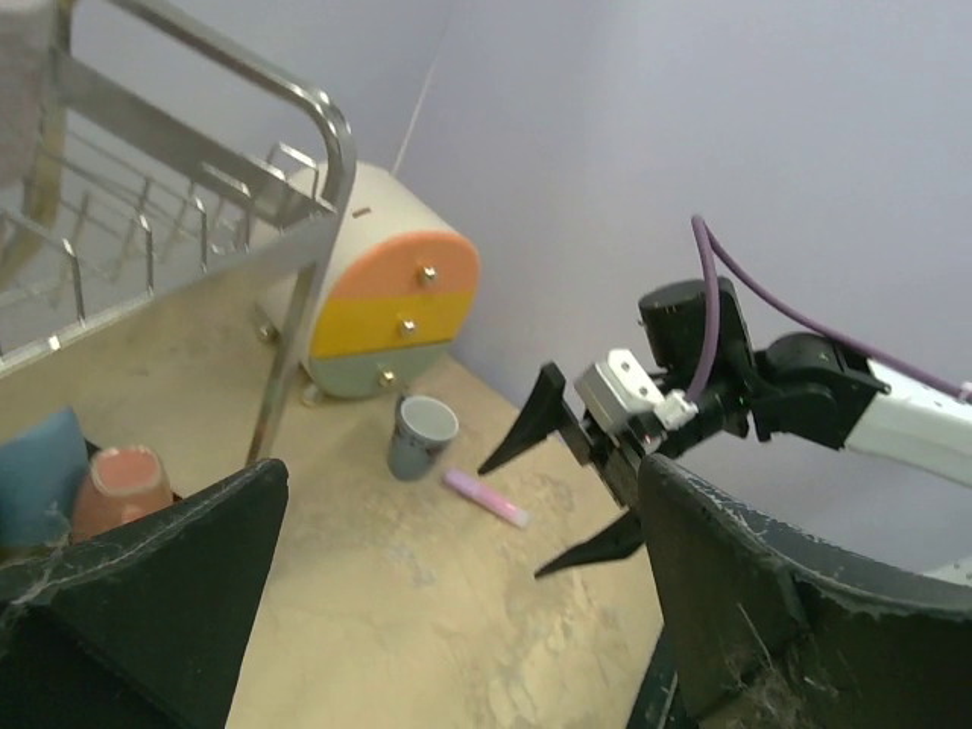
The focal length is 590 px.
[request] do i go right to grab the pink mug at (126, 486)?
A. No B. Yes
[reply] A.
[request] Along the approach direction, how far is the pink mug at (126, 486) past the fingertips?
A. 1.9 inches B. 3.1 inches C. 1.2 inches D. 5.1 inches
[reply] D.
